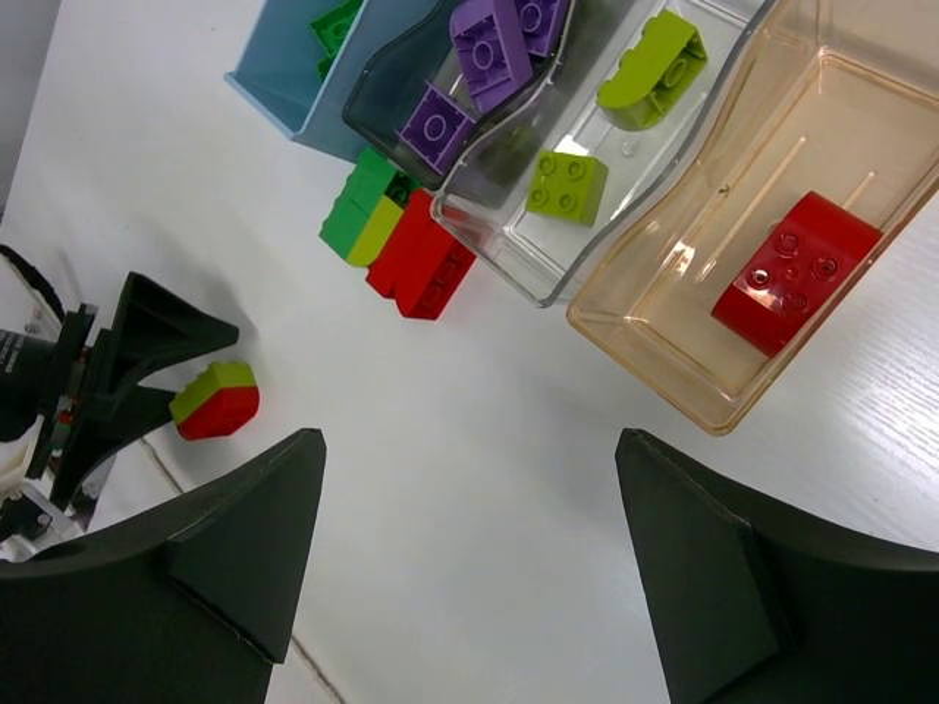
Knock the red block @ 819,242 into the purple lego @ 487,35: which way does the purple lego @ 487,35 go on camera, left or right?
left
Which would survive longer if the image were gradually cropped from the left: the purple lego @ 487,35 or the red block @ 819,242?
the red block
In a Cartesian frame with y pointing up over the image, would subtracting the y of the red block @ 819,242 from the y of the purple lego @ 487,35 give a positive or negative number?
positive
